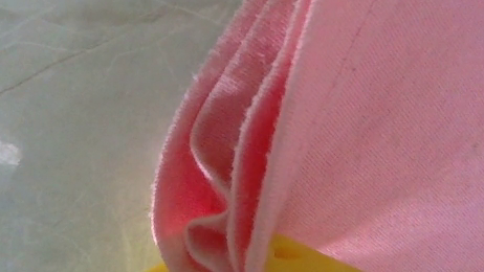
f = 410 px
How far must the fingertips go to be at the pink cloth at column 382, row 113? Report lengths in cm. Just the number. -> 4.4
